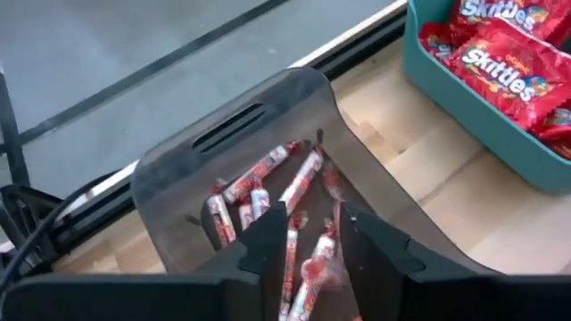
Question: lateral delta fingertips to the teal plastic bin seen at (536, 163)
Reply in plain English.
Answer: About 0.162 metres to the right, I think.

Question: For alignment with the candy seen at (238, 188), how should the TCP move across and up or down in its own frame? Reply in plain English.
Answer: Move the gripper 0.049 metres to the left and 0.042 metres down.

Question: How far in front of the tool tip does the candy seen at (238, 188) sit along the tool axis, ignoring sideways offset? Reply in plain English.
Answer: Roughly 0.111 metres ahead of the tips.

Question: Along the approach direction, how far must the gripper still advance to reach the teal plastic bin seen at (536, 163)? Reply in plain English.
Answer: It's 0.090 metres.

